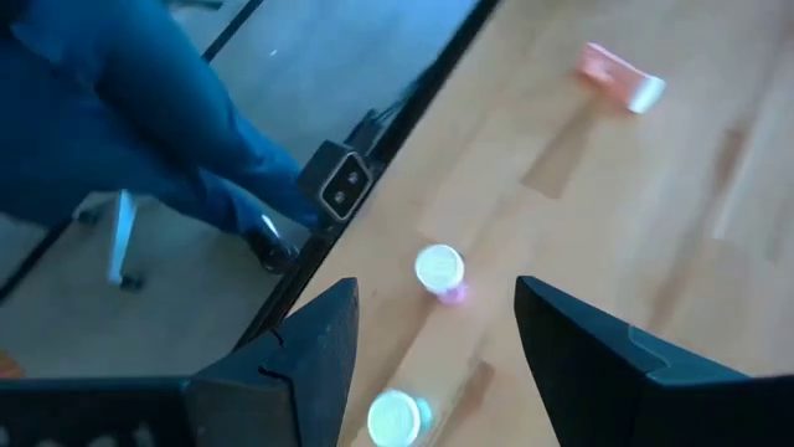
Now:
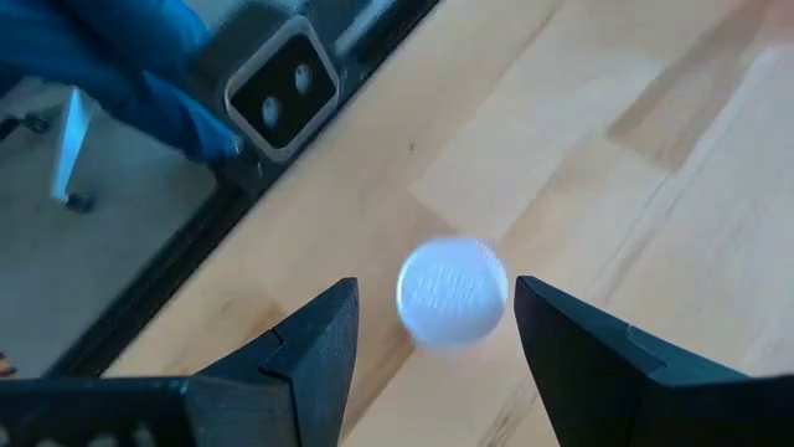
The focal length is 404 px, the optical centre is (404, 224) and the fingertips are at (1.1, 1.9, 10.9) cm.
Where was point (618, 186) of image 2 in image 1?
[528, 211]
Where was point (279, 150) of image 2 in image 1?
[343, 218]
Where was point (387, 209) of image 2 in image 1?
[405, 240]
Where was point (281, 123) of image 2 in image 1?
[344, 203]
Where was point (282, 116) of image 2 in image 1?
[344, 199]
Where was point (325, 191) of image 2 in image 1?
[370, 236]
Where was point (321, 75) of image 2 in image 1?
[362, 174]
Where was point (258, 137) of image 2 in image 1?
[334, 213]
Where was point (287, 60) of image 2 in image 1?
[345, 170]
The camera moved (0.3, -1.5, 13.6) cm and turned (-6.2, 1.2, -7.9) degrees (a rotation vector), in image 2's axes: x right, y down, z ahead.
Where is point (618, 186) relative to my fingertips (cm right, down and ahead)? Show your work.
Match in image 1: (528, 211)
Lens distortion: small
Corrected for the turn = (528, 211) rotated by (6.2, -1.2, 7.9) degrees = (523, 184)
Parallax in x = 523 - 618 = -95 px
Pixels from centre = 523 - 404 = 119 px
Depth = (focal length * move right - pixels from centre * move ahead) / parallax = (404 * 0.3 - 119 * 13.6) / (-95) = (121.2 - 1618.4) / (-95) = -1497.2 / (-95) = 15.8 cm
Right of the camera = (x - centre x) * depth / focal length = (618 - 404) * 15.8 / 404 = 8.4 cm
Down from the camera = (y - centre y) * depth / focal length = (186 - 224) * 15.8 / 404 = -1.5 cm
Offset = (right, down, depth) - fingertips = (8.4, -1.5, 15.8) - (1.1, 1.9, 10.9) = (7.3, -3.4, 4.9) cm
Would the fingertips close on that exact spot? no
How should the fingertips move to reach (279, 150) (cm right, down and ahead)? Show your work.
Match in image 1: (343, 218)
Lens distortion: small
Corrected for the turn = (343, 218) rotated by (6.2, -1.2, 7.9) degrees = (338, 165)
Parallax in x = 338 - 279 = 59 px
Pixels from centre = 338 - 404 = -66 px
Depth = (focal length * move right - pixels from centre * move ahead) / parallax = (404 * 0.3 - (-66) * 13.6) / 59 = (121.2 - (-897.6)) / 59 = 1018.8 / 59 = 17.3 cm
Right of the camera = (x - centre x) * depth / focal length = (279 - 404) * 17.3 / 404 = -5.4 cm
Down from the camera = (y - centre y) * depth / focal length = (150 - 224) * 17.3 / 404 = -3.2 cm
Offset = (right, down, depth) - fingertips = (-5.4, -3.2, 17.3) - (1.1, 1.9, 10.9) = (-6.5, -5.1, 6.4) cm
Would the fingertips close on that exact spot? no
